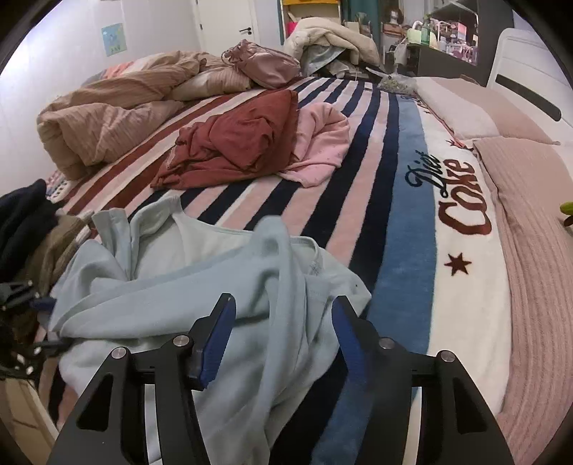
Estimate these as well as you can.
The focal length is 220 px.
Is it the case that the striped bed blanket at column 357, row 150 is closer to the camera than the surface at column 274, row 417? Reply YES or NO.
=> NO
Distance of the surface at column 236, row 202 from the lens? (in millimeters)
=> 296 millimeters
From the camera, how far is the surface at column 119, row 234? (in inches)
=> 8.9 inches
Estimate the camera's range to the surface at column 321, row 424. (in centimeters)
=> 12.7 centimeters
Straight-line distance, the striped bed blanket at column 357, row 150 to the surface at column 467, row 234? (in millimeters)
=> 240 millimeters
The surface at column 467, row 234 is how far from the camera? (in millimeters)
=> 217 millimeters
